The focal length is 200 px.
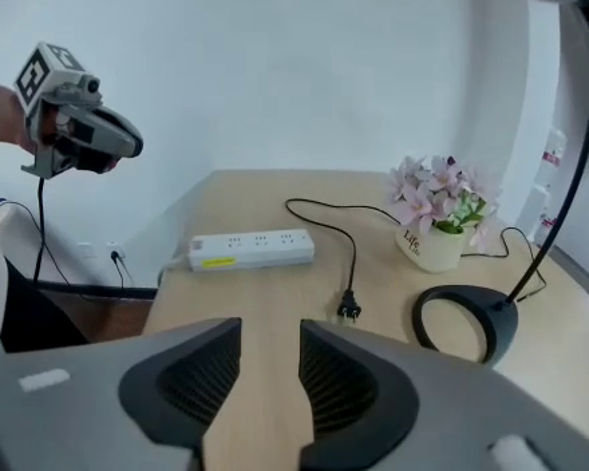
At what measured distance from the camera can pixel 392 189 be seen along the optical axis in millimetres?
324

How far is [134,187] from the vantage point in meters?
0.660

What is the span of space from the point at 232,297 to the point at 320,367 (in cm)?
20.7

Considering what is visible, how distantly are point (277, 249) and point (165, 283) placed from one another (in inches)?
7.17

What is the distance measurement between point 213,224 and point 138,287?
979 millimetres

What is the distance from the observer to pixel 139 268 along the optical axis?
2.937 feet

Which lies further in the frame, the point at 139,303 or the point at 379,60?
the point at 139,303

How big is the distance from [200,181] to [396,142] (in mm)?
845

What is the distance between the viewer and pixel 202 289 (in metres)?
0.271

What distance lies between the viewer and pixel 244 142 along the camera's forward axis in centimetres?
67.2

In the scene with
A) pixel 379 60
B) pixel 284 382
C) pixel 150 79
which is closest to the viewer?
pixel 284 382

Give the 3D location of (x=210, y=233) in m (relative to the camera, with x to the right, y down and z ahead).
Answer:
(-0.167, -0.003, 0.383)

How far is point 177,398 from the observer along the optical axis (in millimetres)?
55

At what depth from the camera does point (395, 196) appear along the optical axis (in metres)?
0.314

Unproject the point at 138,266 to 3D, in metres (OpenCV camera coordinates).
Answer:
(-0.821, 0.181, 0.888)

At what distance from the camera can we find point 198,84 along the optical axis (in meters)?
0.521

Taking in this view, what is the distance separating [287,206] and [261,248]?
0.212 meters

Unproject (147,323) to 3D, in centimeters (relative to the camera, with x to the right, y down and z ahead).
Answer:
(-18.5, 11.7, 21.1)

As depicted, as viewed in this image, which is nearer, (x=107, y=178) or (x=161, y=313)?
(x=161, y=313)

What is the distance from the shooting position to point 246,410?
0.526 feet

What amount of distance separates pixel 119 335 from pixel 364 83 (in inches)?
69.04

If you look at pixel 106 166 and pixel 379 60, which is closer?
pixel 106 166

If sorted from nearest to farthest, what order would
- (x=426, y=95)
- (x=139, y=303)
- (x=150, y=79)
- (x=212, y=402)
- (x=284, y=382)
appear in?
(x=212, y=402)
(x=284, y=382)
(x=150, y=79)
(x=426, y=95)
(x=139, y=303)
